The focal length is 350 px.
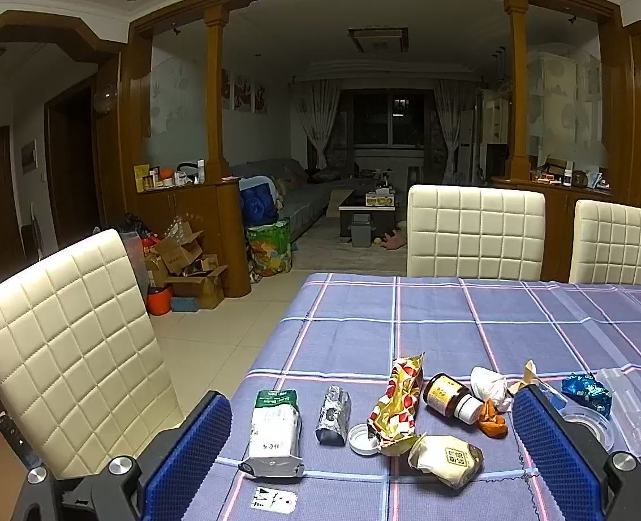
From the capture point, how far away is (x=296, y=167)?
5.652 metres

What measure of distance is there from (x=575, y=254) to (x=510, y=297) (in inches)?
14.67

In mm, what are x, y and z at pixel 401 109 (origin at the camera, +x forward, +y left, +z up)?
(5128, -1230, 2458)

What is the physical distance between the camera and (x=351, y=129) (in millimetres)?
5354

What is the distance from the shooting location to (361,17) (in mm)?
3017

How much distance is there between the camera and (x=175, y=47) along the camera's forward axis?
2548mm

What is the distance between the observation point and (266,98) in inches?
191.29

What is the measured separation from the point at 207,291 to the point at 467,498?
2.334m

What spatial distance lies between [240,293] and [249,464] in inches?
92.99

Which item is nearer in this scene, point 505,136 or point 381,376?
point 381,376

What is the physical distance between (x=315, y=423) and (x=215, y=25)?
2597 mm

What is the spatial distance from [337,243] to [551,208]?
2285mm

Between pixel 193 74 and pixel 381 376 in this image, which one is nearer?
pixel 381 376

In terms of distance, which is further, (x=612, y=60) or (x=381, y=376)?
(x=612, y=60)

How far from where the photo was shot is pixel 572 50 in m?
1.768

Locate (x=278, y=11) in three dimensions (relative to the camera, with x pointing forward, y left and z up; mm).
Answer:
(2776, 510, 2459)

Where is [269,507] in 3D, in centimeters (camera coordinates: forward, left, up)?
(27.1, 5.8, -23.3)

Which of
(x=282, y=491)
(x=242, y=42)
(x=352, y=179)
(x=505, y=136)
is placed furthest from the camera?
(x=352, y=179)

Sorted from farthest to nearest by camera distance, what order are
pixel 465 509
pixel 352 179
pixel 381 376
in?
pixel 352 179 → pixel 381 376 → pixel 465 509

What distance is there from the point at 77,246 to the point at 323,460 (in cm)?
57.8

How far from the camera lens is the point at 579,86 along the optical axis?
5.904 ft

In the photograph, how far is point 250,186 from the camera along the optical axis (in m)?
2.991

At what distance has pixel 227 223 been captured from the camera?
7.995 feet
